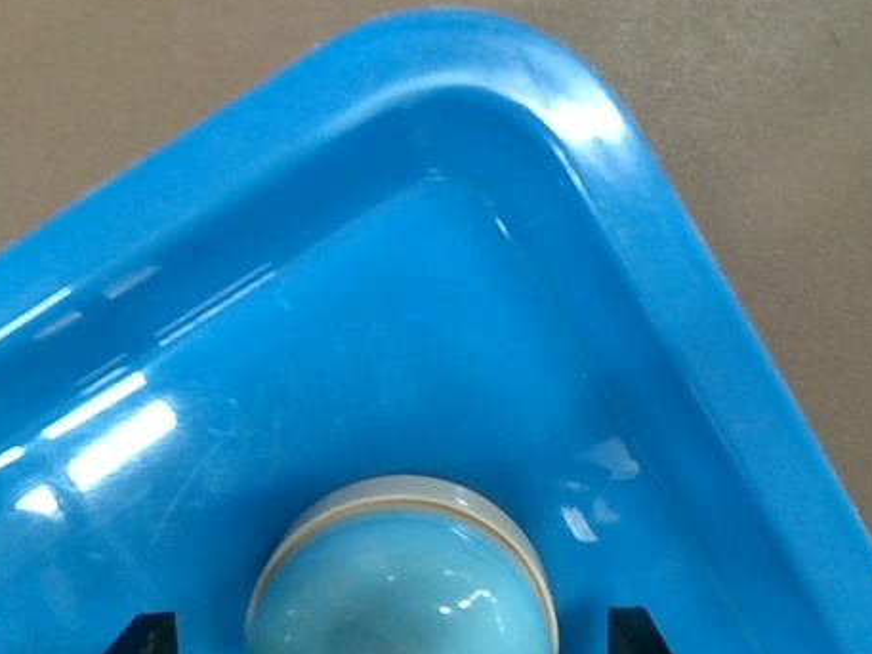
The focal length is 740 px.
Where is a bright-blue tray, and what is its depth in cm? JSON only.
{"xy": [743, 410], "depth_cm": 12.6}
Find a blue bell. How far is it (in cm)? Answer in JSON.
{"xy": [399, 630], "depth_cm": 12.4}
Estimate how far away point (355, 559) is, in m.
0.129
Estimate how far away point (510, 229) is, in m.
0.152
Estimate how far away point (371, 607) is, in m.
0.126
